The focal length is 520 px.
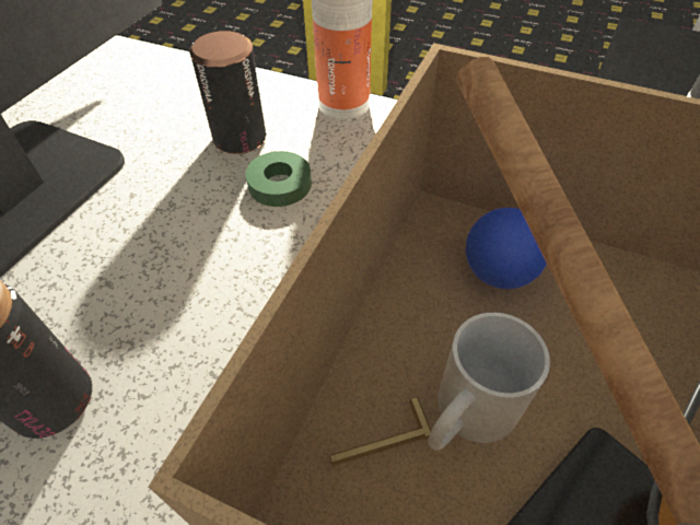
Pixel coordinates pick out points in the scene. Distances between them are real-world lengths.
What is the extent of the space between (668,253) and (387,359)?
296 millimetres

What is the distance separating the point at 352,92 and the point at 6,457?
505 millimetres

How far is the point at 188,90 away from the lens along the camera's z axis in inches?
27.84

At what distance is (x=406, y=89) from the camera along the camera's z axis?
0.410 m

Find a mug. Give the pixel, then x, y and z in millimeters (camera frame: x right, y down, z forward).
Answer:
(494, 365), at (119, 85, 428)

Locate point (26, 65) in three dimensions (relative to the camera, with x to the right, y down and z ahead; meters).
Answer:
(-0.338, -0.206, 0.544)

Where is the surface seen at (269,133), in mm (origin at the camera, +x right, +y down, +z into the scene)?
(-100, -160, 647)

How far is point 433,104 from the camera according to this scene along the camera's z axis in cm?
48.9

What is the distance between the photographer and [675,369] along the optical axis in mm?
440

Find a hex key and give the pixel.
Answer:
[388, 441]

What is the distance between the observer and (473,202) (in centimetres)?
55.8

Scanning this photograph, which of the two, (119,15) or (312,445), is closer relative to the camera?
(312,445)

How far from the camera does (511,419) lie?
371 millimetres

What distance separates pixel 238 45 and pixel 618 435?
1.661ft

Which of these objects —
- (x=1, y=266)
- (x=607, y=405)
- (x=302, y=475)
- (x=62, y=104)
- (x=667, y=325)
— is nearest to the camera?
(x=302, y=475)

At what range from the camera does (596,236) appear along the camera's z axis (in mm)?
524

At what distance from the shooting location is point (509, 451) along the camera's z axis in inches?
15.70

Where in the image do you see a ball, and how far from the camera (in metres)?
(503, 249), 0.442 metres

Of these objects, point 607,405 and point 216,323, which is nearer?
point 607,405

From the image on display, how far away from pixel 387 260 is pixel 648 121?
251mm
